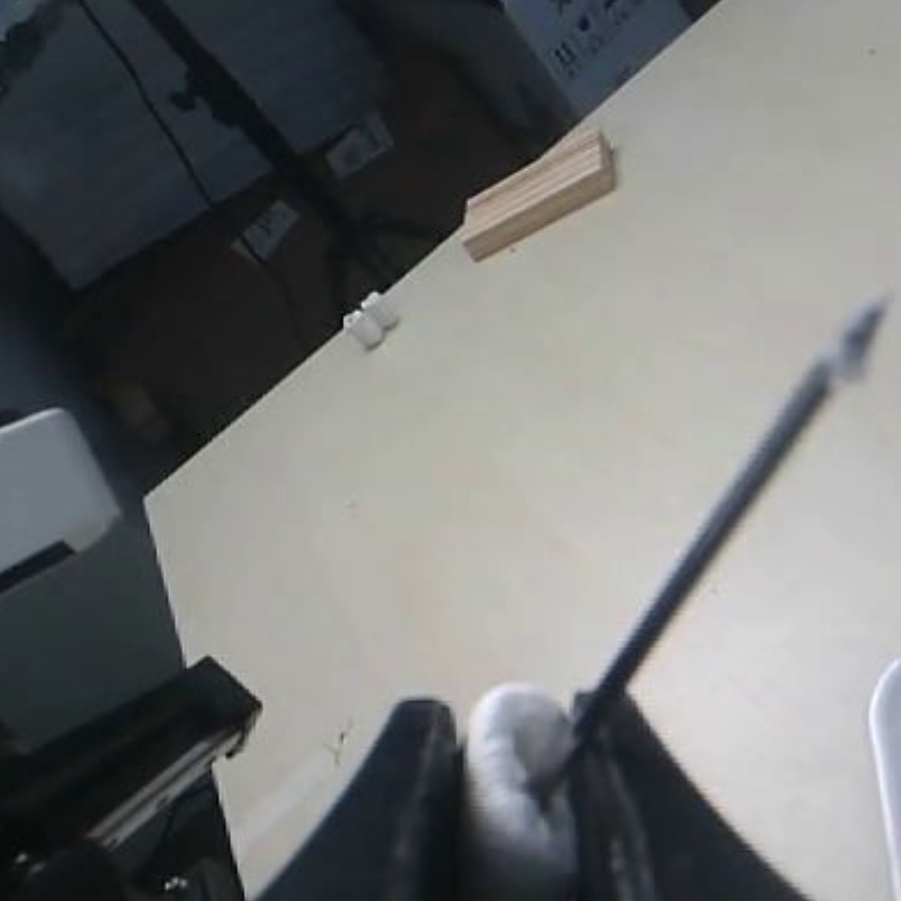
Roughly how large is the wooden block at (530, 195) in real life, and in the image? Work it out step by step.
Physical span ≈ 11.3 cm
Edges: (464, 232), (610, 152)
Apparent span = sqrt((610 - 464)^2 + (232 - 152)^2) = 166 px
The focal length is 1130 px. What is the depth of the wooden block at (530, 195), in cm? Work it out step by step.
Distance from the camera = focal length * physical span / apparent span = 1130 * 11.3 / 166 = 76.9 cm
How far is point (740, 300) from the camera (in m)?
0.588
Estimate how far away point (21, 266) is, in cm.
185.6
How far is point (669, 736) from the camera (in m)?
0.432
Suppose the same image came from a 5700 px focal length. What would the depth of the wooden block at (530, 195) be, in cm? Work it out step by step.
Distance from the camera = focal length * physical span / apparent span = 5700 * 11.3 / 166 = 388.0 cm
